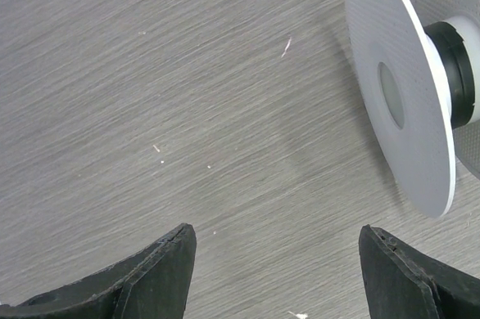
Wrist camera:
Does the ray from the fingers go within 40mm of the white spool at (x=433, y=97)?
Nope.
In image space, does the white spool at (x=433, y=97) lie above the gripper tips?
Yep.
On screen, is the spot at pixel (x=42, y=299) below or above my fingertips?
Below.
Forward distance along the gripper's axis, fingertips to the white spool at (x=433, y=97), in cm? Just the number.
7.2
